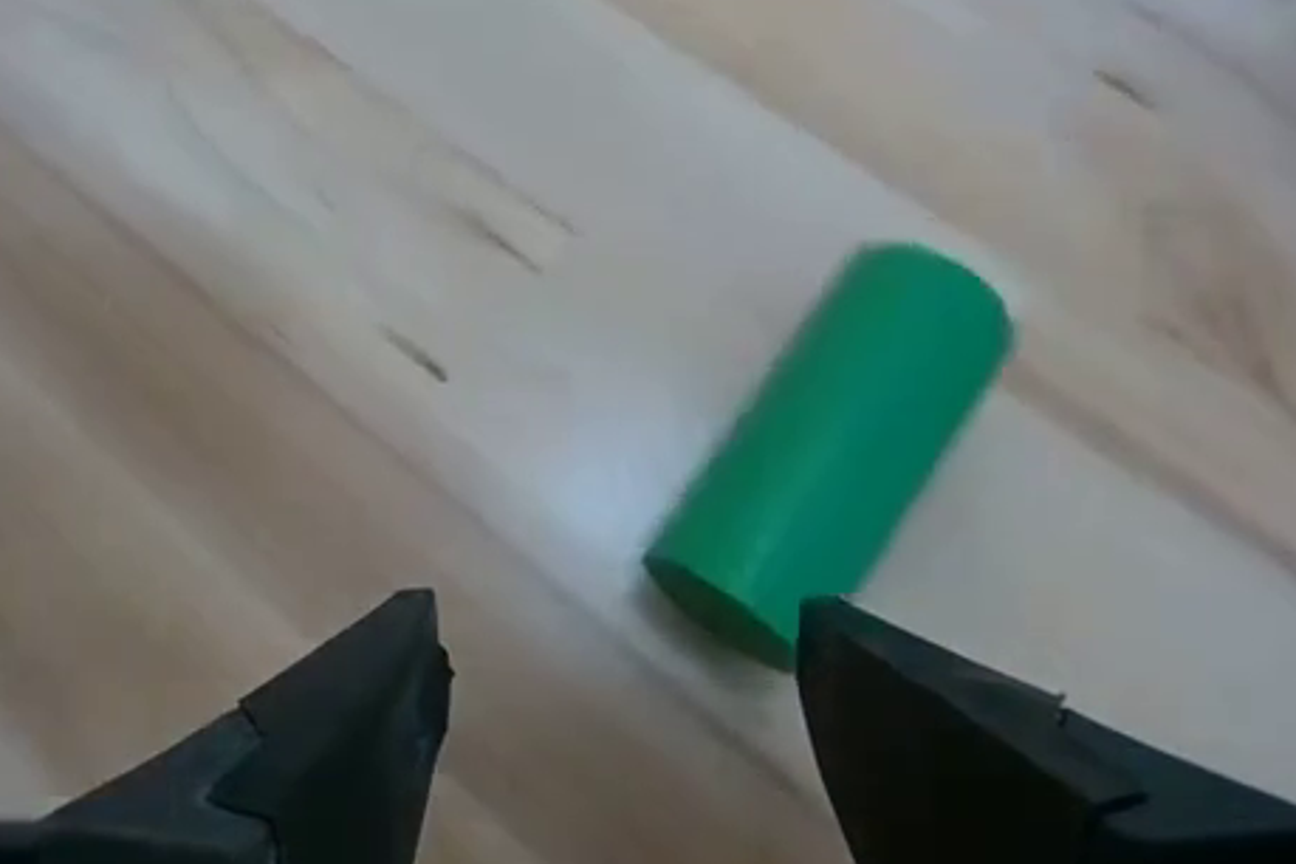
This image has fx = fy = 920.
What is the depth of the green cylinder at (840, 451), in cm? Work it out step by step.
Real size ≈ 2.8 cm
Endpoints: (756, 396), (911, 499)
Size in the image = √((911 - 756)² + (499 - 396)²) = 186 px
Distance = focal length × real size / size in the image = 920 × 2.8 / 186 = 13.8 cm
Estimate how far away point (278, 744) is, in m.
0.069
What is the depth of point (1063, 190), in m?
0.173
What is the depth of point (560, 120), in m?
0.184
